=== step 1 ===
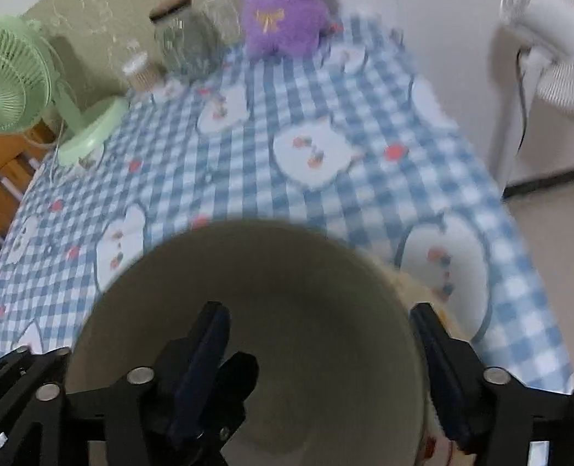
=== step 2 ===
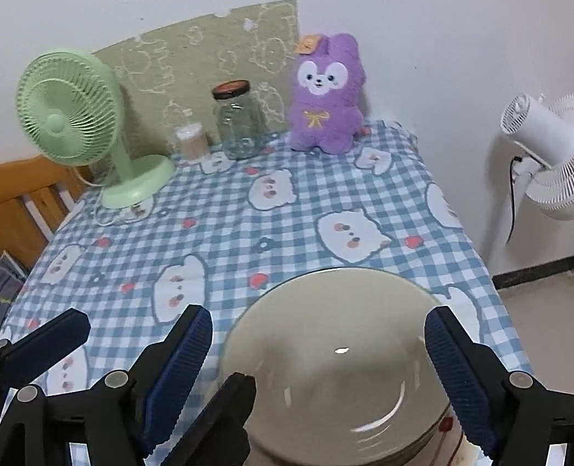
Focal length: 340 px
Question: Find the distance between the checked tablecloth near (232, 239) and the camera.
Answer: 0.461 m.

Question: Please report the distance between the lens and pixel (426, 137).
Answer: 0.701 m.

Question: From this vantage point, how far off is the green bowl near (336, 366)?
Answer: 0.189 m.

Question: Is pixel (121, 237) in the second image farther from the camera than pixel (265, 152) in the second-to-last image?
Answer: Yes.

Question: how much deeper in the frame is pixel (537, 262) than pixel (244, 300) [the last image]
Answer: 0.650 m.

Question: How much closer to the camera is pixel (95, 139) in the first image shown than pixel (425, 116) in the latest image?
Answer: 0.177 m.

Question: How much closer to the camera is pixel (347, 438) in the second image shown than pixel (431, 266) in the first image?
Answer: 0.087 m.

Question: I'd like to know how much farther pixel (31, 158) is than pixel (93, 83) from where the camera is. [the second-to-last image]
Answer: 0.108 m.

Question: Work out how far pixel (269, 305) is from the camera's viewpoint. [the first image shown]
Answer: 0.133 m.

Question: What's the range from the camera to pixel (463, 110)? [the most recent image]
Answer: 0.653 m.

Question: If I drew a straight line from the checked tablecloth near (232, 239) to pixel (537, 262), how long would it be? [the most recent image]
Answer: 1.174 m.

